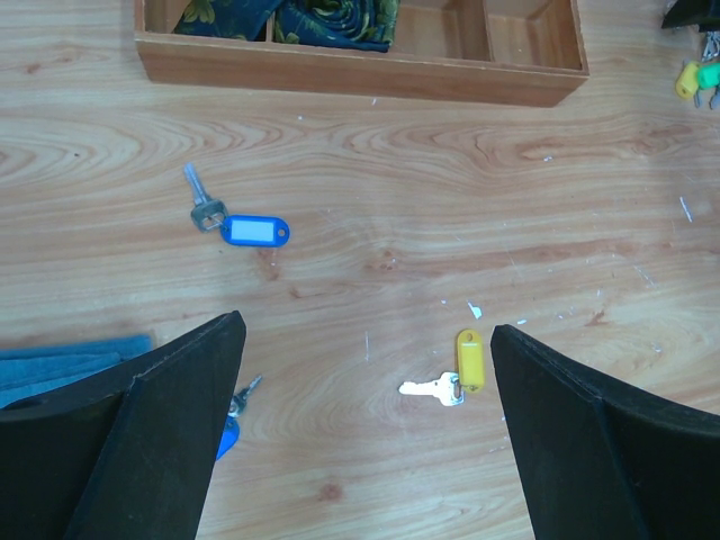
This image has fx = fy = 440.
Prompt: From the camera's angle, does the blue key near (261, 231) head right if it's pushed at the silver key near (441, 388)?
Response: Yes

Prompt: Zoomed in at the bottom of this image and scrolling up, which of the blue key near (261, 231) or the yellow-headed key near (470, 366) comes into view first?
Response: The yellow-headed key

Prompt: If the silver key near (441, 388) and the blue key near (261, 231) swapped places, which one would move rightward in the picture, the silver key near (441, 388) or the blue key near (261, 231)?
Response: The blue key

